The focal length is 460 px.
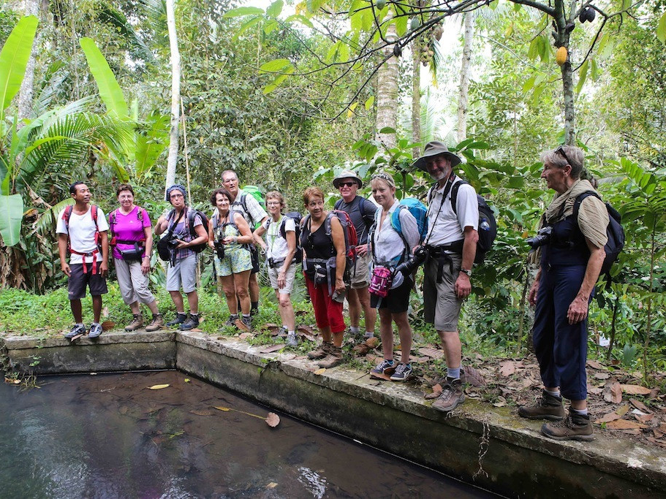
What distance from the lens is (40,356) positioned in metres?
5.35

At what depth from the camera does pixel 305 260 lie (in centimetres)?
427

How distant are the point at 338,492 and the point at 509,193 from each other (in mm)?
5207

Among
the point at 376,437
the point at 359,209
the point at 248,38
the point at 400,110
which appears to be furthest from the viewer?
the point at 400,110

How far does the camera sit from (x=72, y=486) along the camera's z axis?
3212 millimetres

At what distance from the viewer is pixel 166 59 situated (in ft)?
35.5

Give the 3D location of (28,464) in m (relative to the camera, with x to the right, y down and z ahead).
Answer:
(-2.31, 1.64, 3.52)

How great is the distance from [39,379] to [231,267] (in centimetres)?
249

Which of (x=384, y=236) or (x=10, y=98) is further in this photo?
(x=10, y=98)

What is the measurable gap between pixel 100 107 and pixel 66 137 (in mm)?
5187

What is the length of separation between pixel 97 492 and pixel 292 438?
1445 mm

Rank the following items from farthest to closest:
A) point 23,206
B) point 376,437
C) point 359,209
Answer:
point 23,206
point 359,209
point 376,437

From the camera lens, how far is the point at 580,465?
2.57 metres

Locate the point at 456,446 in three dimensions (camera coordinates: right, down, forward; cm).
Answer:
(84, 134, 310)

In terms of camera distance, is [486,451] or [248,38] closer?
[486,451]

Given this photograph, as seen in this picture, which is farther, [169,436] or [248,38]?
[248,38]

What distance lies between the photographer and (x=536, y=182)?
4.10 meters

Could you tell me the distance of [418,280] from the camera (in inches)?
214

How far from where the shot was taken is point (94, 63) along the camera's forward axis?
743 cm

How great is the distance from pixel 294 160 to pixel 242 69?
2.27 meters

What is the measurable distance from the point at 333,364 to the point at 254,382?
3.21 feet

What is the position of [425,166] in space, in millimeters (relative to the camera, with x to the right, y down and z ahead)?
(683, -612, 3392)

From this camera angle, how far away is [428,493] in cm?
303
